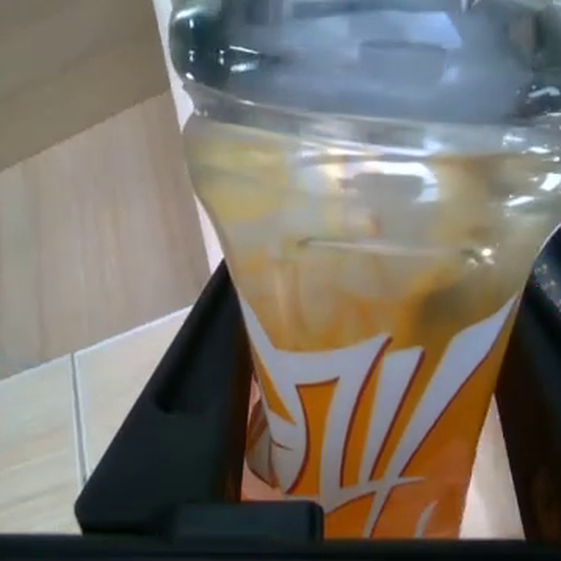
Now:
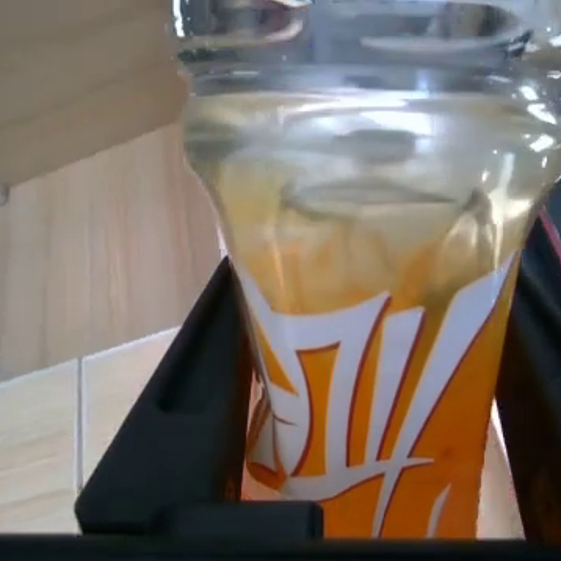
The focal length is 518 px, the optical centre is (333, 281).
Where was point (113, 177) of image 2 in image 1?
[97, 158]
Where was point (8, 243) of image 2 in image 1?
out of view
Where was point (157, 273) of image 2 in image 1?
[150, 253]
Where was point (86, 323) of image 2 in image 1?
[84, 308]
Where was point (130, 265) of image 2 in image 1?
[123, 247]
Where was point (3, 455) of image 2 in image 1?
[7, 453]
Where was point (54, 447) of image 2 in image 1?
[55, 443]
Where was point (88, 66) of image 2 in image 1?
[58, 44]
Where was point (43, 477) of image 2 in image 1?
[47, 473]
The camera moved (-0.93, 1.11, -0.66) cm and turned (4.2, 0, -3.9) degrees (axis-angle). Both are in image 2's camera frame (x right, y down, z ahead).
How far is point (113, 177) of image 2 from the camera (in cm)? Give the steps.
In image 1: (97, 158)
Lens distortion: small
Without the rotation = (97, 158) rotated by (-4.2, 0, 3.9) degrees = (108, 182)
Shift in x = 108 - 113 = -5 px, too small to triangulate
Estimated depth ≈ 129.4 cm
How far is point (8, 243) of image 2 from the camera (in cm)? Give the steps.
In image 1: out of view, so can't triangulate
Estimated depth ≈ 131.2 cm
